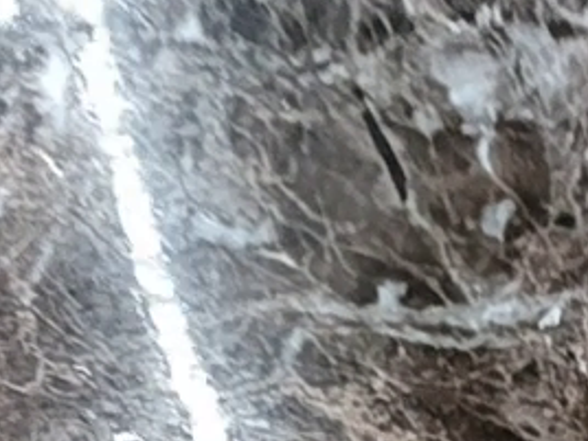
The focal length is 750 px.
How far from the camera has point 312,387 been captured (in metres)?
0.132

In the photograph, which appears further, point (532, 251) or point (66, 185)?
point (66, 185)

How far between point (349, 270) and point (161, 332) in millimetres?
38

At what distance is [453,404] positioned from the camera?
126mm

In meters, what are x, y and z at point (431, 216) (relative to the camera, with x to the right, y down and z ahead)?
(0.023, -0.001, 0.126)

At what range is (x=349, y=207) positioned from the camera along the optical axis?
0.424ft

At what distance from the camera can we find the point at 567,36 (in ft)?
0.389

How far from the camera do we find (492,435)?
0.408ft

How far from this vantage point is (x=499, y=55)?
0.122 meters

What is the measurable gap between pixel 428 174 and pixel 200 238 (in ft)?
0.140

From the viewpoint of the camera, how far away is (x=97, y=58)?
141 mm

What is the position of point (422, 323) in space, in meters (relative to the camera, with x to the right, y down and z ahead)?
(0.022, 0.018, 0.127)

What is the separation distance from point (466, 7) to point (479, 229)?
3.8cm

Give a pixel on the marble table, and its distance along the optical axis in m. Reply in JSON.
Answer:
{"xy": [365, 102], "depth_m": 0.128}

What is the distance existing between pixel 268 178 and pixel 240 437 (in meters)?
0.048

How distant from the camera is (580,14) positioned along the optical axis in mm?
118
